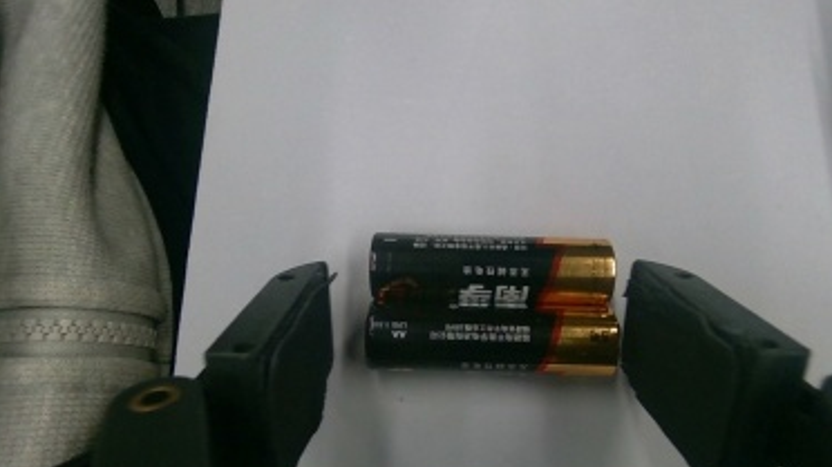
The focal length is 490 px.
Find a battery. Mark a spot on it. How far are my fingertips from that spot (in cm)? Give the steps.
Where the fingertips would meet: pixel (473, 292), depth ≈ 11.2 cm
Battery: pixel (562, 342), depth ≈ 9.3 cm
Forward = object depth − fingertip depth = 9.3 − 11.2 = -1.9 cm
Right of the fingertips ≈ 1.5 cm
Down from the fingertips ≈ 0.9 cm
Total distance = √(forward² + right² + down²) = √((-1.9)² + 1.5² + 0.9²) = 2.6 cm
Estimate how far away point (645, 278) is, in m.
0.09
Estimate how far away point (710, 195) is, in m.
0.11
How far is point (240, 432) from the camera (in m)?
0.06
